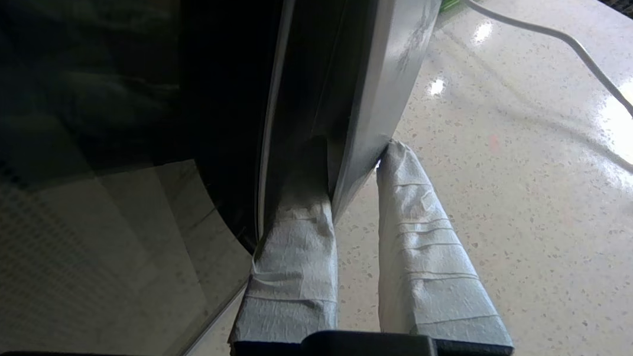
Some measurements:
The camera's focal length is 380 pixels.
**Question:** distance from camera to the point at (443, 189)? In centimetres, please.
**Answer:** 31.4 centimetres

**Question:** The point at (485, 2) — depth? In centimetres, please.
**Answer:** 45.4 centimetres

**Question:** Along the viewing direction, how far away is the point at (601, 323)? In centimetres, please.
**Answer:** 28.3 centimetres

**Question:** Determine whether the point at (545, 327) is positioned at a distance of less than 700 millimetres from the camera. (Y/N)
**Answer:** Y

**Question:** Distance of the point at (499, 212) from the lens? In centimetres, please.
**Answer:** 31.3 centimetres

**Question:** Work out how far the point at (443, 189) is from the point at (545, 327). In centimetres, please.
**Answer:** 12.3 centimetres

